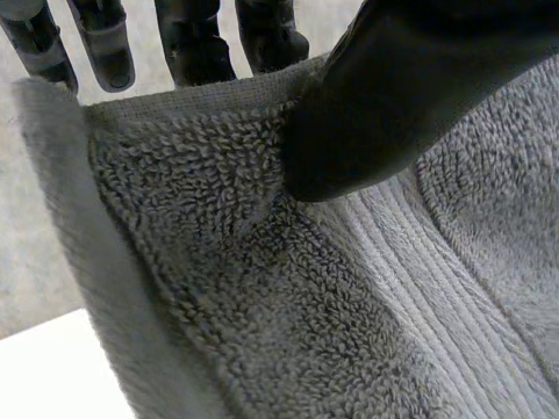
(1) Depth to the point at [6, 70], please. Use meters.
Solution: Roughly 0.524m
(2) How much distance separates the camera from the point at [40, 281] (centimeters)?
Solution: Roughly 57.2cm
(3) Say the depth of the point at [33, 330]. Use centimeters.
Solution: Roughly 56.4cm
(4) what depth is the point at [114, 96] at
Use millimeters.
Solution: Roughly 575mm
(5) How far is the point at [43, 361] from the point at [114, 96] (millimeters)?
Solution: Roughly 329mm
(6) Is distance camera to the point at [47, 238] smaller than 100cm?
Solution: Yep
